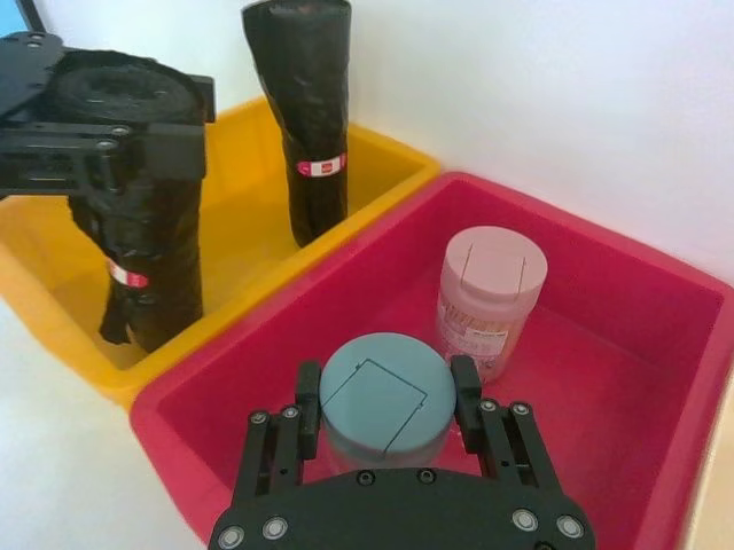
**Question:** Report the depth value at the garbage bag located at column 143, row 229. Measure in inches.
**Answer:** approx. 7.5 inches

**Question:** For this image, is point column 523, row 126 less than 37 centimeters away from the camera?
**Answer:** yes

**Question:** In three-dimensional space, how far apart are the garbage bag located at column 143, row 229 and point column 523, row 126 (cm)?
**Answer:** approx. 20.5 centimeters

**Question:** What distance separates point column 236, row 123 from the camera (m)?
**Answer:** approx. 0.344 meters

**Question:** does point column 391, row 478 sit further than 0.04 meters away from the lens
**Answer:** yes

